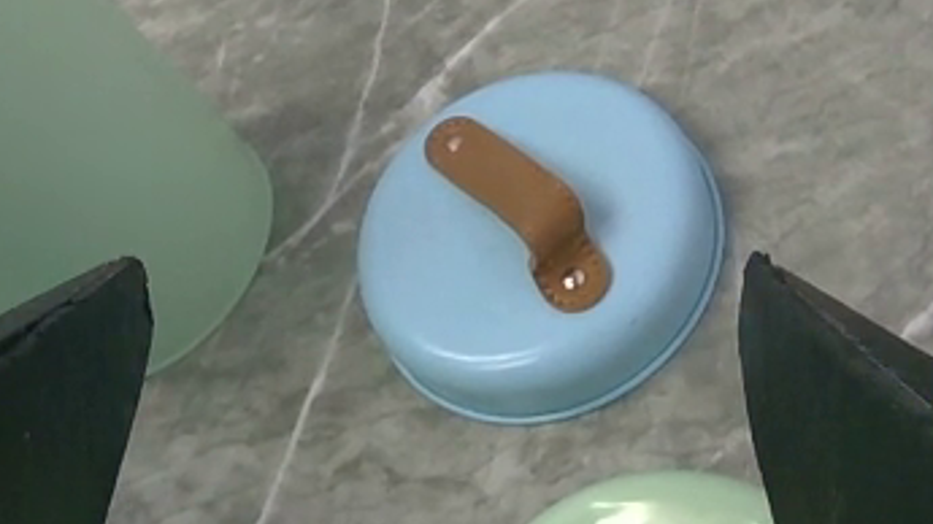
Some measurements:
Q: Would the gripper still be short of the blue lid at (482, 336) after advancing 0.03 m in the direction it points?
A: yes
